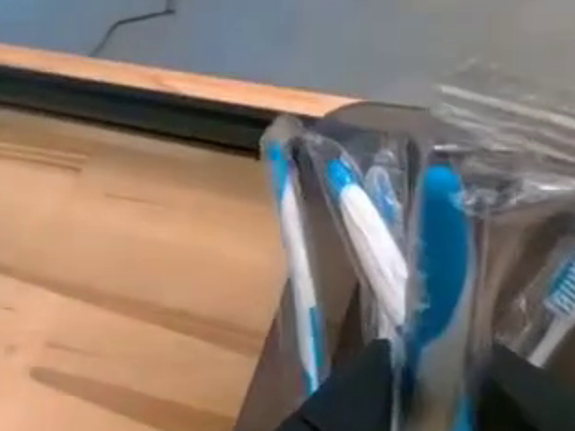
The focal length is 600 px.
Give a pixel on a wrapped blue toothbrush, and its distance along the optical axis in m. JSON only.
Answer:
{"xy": [437, 275], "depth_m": 0.083}

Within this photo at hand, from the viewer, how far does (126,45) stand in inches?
67.44

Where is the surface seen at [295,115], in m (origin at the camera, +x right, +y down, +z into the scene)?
(0.006, -0.049, 0.301)

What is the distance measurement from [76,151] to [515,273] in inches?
10.10

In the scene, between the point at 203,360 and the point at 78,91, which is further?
the point at 78,91

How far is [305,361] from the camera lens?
20.7 cm

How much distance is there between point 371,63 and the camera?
4.634ft

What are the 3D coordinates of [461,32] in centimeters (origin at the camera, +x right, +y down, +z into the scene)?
(40.6, -42.5, 136.3)

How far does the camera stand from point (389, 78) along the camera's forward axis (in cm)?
137.7

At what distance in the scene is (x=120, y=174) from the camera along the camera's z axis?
346mm

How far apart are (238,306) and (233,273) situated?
0.058 ft

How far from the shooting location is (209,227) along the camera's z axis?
0.311 meters

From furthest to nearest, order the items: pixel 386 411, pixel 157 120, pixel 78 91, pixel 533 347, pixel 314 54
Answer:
1. pixel 314 54
2. pixel 78 91
3. pixel 157 120
4. pixel 533 347
5. pixel 386 411

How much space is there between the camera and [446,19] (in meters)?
1.391

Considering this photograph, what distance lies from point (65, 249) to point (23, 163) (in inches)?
2.79

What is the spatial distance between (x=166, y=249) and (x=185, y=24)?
146.6cm

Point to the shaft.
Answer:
(428, 376)

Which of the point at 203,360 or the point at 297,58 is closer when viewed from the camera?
the point at 203,360

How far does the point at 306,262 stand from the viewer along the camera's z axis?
0.209 metres
